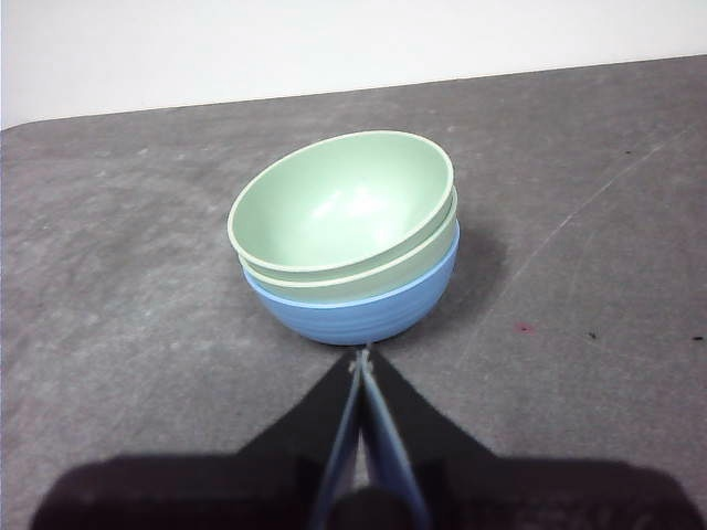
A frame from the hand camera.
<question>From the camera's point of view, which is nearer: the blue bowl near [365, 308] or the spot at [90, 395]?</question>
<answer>The blue bowl near [365, 308]</answer>
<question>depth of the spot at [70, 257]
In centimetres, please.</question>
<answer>46.8 centimetres</answer>
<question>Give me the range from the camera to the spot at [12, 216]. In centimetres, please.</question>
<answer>57.1 centimetres</answer>
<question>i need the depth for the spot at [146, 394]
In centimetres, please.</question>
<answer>30.6 centimetres</answer>
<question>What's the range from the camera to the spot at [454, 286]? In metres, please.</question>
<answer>0.342 metres</answer>
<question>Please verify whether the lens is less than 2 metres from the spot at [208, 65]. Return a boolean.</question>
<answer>True</answer>
